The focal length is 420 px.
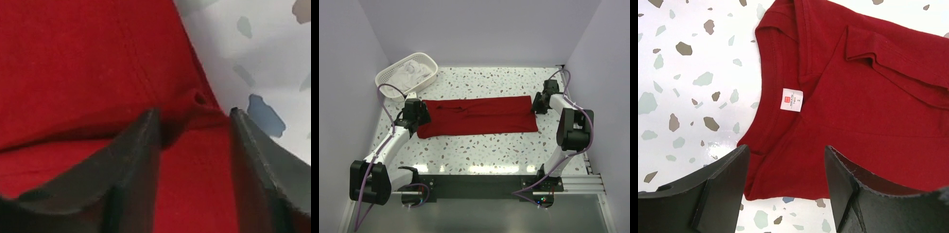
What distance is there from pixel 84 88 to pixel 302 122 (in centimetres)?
9.0

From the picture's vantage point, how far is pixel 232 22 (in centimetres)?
14.8

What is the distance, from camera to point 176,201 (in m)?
0.211

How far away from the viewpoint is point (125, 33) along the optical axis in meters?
0.159

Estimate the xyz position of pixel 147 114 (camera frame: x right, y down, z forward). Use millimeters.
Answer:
(-3, -1, 140)

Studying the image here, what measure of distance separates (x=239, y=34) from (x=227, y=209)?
0.093 meters

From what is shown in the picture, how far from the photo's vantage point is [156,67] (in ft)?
0.528

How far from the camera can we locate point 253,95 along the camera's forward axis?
16.1 cm

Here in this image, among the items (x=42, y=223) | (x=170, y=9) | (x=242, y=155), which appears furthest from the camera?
(x=170, y=9)

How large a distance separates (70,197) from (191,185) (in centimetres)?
13.4

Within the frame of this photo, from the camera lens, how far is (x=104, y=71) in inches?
6.71

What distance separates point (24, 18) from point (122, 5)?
4.3 cm

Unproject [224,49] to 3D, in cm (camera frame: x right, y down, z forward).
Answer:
(2.6, -2.5, 15.5)

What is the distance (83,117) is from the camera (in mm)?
185

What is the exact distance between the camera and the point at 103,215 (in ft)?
0.242

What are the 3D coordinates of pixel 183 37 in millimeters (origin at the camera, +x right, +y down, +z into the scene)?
(10, -29, 152)

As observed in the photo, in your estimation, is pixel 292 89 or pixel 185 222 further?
pixel 185 222

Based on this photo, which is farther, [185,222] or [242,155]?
[185,222]

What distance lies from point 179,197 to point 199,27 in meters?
0.092

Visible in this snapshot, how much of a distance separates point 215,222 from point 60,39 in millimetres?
117

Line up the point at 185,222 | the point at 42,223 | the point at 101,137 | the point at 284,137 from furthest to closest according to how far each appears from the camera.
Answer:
the point at 185,222, the point at 101,137, the point at 284,137, the point at 42,223

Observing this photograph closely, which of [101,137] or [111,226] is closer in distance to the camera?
[111,226]

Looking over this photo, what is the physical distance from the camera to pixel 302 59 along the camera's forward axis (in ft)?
0.486
